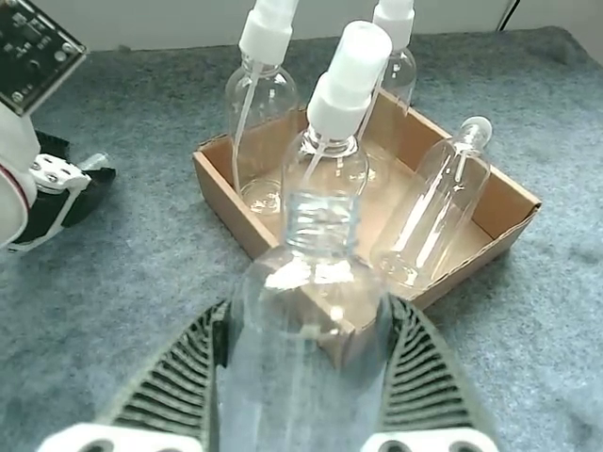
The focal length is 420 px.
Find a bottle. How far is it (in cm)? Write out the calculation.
Location: (409, 251)
Endpoints: (409, 188), (468, 222)
Apparent size = sqrt((468 - 409)^2 + (222 - 188)^2) = 68 px
Real size ≈ 4.1 cm
Depth = focal length * real size / apparent size = 420 * 4.1 / 68 = 25.3 cm
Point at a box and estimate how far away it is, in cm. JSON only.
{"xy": [507, 207], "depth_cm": 27.3}
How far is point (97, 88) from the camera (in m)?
0.373
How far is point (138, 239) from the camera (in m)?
0.269
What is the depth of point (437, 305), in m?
0.255
